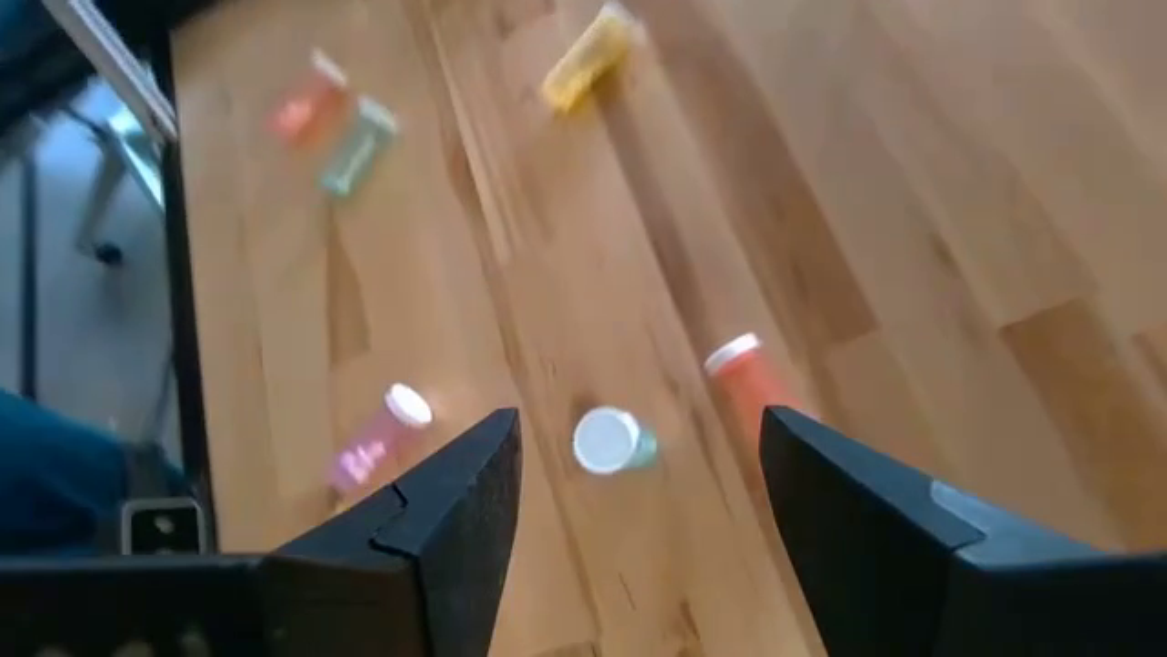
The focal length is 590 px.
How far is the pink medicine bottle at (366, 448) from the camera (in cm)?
35.6
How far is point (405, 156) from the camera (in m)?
0.391
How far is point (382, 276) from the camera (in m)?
0.373
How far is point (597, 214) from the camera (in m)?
0.339
